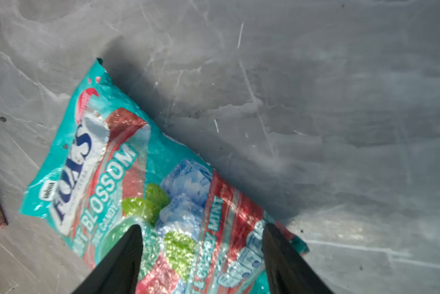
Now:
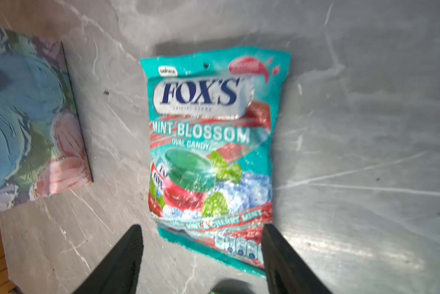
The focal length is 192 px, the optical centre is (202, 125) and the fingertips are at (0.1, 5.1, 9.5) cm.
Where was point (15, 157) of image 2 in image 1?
out of view
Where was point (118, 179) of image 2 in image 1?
[34, 222]
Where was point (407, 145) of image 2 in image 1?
[329, 195]
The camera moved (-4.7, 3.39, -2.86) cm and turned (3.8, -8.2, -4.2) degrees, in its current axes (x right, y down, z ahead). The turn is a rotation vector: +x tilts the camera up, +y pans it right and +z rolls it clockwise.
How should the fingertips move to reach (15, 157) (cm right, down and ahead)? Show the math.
Same point in image 1: out of view, so can't triangulate
Depth by eye ≈ 20.5 cm
Right of the camera ≈ -19.9 cm
Down from the camera ≈ 3.2 cm
From the fingertips = (right, down, depth) − fingertips = (-19.9, 3.2, 20.5) − (0.1, 5.1, 9.5) = (-20.0, -1.9, 11.0) cm
Between the fingers? no
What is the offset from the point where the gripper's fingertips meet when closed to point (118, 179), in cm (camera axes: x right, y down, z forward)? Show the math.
Same point in image 1: (34, 222)
Lens distortion: small
With the camera's turn undone = (34, 222) rotated by (-3.8, 8.2, 4.2) degrees = (67, 216)
Shift in x = 67 − 118 = -51 px
Pixels from centre = 67 − 202 = -135 px
Depth = (focal length × move right − pixels from centre × move ahead) / shift = (192 × (-4.7) − (-135) × (-2.86)) / (-51) = (-902.4 − 386.1) / (-51) = -1288.5 / (-51) = 25.3 cm
Right of the camera ≈ -11.1 cm
Down from the camera ≈ 6.6 cm
From the fingertips = (right, down, depth) − fingertips = (-11.1, 6.6, 25.3) − (0.1, 5.1, 9.5) = (-11.2, 1.5, 15.8) cm
Between the fingers? no
